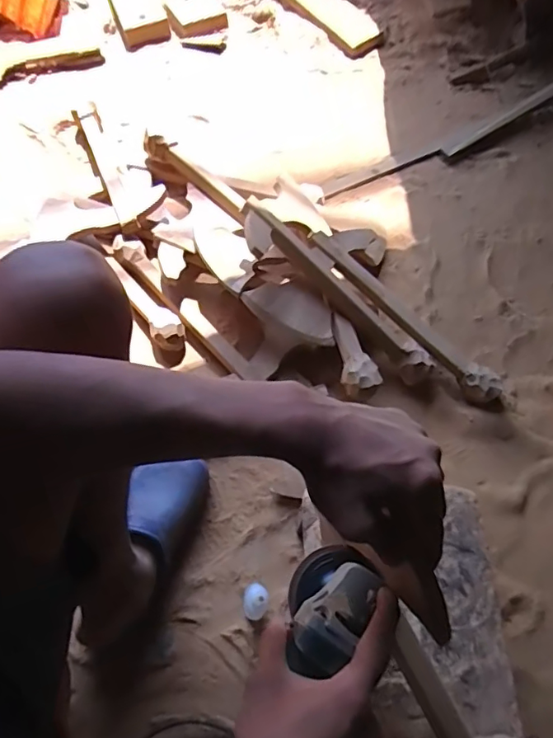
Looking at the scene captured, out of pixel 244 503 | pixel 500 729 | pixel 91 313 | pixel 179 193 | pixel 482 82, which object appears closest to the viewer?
pixel 91 313

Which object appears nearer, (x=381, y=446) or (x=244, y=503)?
(x=381, y=446)

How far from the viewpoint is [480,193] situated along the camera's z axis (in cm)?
100.4

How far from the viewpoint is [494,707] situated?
50.6cm

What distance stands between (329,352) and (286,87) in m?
0.616

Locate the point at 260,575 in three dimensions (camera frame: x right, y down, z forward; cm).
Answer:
(-2.1, 28.8, 70.5)

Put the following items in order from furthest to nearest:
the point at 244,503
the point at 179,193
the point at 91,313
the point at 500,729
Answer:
the point at 179,193 > the point at 244,503 > the point at 500,729 > the point at 91,313

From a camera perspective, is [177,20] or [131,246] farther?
[177,20]

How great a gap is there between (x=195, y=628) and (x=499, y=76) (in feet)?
3.976

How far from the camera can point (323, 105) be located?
1097 mm

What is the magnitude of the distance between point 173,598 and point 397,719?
325 millimetres

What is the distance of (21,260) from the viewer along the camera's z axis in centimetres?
36.5

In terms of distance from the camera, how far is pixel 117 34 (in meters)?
1.253

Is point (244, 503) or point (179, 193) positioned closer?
point (244, 503)

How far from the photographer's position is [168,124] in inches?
43.87

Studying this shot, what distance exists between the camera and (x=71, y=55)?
1176mm

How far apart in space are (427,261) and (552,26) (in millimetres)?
613

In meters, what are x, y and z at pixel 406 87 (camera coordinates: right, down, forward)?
(0.277, -0.592, 1.150)

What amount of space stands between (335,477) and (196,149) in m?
0.925

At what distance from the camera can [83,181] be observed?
101.5 cm

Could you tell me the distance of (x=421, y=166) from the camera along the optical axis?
1.035 meters

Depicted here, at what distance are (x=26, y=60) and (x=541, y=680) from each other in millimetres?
1470

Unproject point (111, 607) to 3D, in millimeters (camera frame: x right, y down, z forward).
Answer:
(-197, 286, 609)
